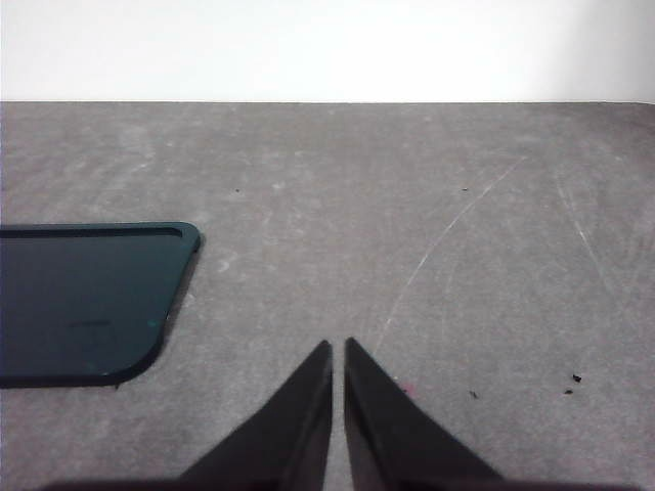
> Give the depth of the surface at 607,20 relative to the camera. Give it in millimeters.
approx. 615 mm
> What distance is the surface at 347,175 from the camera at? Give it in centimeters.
approx. 47.7 cm
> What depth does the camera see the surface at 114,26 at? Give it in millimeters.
approx. 608 mm
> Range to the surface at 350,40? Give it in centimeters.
approx. 62.4 cm
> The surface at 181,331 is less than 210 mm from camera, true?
no
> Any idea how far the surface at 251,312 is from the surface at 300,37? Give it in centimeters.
approx. 45.3 cm
